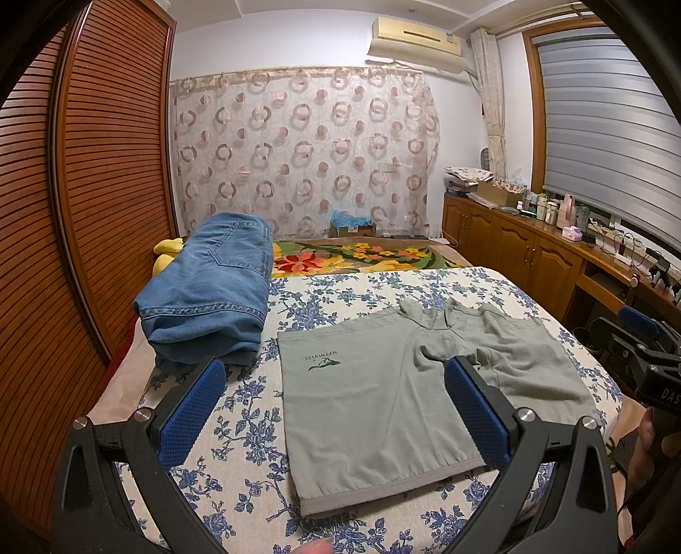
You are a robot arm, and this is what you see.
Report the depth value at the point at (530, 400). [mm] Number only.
232
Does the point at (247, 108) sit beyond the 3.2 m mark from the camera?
no
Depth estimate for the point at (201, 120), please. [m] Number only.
1.60
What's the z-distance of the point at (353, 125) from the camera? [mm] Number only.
1820
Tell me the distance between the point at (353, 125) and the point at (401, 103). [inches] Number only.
18
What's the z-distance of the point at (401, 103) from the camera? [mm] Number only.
1754
